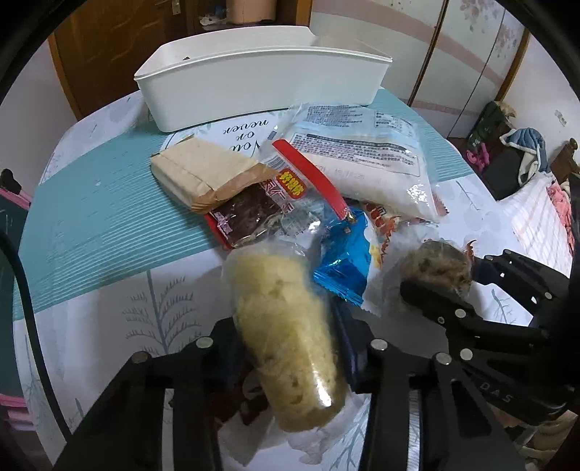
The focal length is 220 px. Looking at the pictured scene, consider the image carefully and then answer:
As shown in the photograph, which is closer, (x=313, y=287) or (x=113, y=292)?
(x=313, y=287)

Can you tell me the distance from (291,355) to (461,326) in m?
0.09

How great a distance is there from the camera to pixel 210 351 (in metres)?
0.07

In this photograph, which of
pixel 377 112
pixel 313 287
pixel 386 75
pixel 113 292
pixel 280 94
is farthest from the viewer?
pixel 386 75

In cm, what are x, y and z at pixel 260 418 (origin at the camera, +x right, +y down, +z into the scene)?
(-1.7, 10.4, 10.3)

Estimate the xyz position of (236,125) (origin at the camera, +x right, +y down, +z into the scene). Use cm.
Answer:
(-5.9, -13.6, 22.1)

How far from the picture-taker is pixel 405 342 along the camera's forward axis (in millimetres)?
129

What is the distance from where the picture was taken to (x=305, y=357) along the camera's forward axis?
3.14 inches

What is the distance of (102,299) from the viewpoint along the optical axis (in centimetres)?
12.5

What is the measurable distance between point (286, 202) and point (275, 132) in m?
0.11

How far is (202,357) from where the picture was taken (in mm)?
70

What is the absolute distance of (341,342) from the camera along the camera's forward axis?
0.09 metres

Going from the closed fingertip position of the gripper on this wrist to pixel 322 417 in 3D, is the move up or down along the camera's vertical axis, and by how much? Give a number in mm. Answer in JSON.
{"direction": "down", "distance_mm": 36}

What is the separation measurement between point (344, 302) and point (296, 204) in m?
0.07

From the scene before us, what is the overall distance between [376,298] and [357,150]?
0.370 feet

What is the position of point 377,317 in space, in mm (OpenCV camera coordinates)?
(60, 48, 137)

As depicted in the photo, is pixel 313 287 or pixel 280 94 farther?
pixel 280 94

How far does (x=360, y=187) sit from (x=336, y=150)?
3.9 centimetres

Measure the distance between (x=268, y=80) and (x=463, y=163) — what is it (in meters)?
0.28

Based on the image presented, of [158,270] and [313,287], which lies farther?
[158,270]

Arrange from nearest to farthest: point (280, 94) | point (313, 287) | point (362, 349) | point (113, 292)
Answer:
point (362, 349) → point (313, 287) → point (113, 292) → point (280, 94)

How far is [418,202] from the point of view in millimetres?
139

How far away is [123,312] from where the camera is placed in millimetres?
124

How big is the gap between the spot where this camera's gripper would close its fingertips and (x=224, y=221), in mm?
64

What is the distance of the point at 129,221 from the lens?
0.517 ft

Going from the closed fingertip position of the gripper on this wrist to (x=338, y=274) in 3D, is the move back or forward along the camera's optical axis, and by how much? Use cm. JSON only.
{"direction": "back", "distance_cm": 2.1}

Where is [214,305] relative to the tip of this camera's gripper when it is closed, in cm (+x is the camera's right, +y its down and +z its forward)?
(-4.7, 0.4, 0.4)
